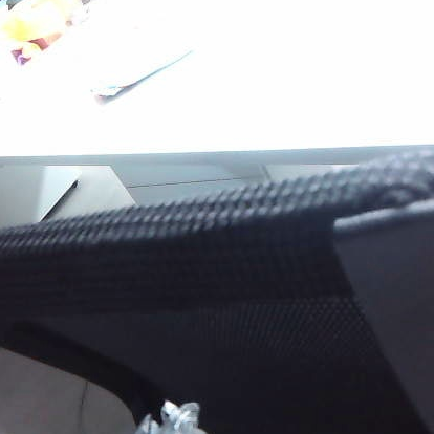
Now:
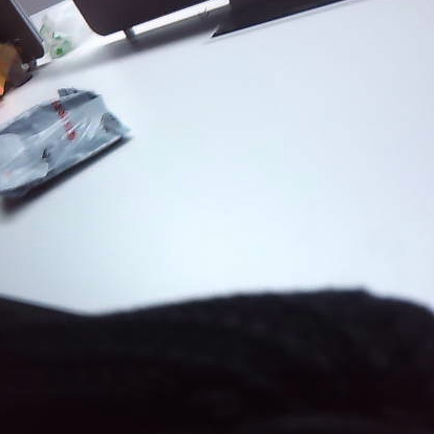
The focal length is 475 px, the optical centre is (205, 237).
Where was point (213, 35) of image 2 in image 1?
out of view
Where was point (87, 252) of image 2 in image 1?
[183, 122]
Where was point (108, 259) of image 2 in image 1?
[202, 123]
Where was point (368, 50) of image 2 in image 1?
out of view
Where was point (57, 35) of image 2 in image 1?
out of view
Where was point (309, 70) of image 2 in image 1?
out of view
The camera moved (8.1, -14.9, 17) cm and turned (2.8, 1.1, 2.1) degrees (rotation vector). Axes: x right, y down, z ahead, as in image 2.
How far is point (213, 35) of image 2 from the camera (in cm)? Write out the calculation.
Match in image 1: out of view, so can't triangulate
Depth ≈ 86.9 cm
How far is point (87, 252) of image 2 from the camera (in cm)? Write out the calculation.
Match in image 1: (183, 122)
Lens distortion: small
With the camera's turn undone = (183, 122) rotated by (-2.8, -1.1, -2.1) degrees = (170, 147)
Parallax in y = 147 − 252 = -105 px
Pixels from centre = 147 − 237 = -90 px
Depth = (focal length × move down − pixels from centre × move ahead) ÷ parallax = (475 × (-14.9) − (-90) × 17) ÷ (-105) = (-7077.5 − (-1530)) ÷ (-105) = -5547.5 ÷ (-105) = 52.8 cm
